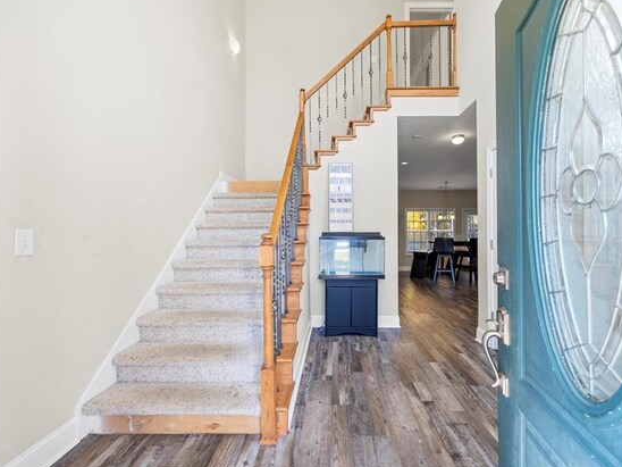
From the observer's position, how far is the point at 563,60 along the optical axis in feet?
2.27

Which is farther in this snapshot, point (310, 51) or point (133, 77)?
point (310, 51)

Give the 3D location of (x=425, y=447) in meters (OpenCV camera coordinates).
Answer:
(0.63, 1.17, 1.74)

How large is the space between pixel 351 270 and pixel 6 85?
122 inches

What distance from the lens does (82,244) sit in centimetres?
201

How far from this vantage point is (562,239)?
2.34ft

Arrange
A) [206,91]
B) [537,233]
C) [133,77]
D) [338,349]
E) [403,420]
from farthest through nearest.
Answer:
[206,91] → [338,349] → [133,77] → [403,420] → [537,233]

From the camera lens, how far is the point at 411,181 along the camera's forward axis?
28.6 feet

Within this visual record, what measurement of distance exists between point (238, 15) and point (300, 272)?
14.4 feet

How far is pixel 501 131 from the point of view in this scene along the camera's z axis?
98cm

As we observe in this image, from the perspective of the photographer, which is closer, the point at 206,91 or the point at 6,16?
the point at 6,16

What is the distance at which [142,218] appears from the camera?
2.63m

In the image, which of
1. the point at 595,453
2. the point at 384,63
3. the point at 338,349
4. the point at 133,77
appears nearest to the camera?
the point at 595,453

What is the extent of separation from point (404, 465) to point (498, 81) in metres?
1.77

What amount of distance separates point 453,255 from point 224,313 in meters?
6.86

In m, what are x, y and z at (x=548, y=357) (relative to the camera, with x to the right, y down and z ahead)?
(0.55, 0.28, 0.72)

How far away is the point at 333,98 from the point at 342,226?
2.61m

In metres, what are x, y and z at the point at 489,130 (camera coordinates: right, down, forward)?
(1.72, -0.99, 3.01)

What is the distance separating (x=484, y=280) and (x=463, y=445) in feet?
6.21

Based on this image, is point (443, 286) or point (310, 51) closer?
point (310, 51)

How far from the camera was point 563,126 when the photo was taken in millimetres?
701

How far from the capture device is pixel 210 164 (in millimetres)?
4004

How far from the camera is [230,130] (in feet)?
15.5
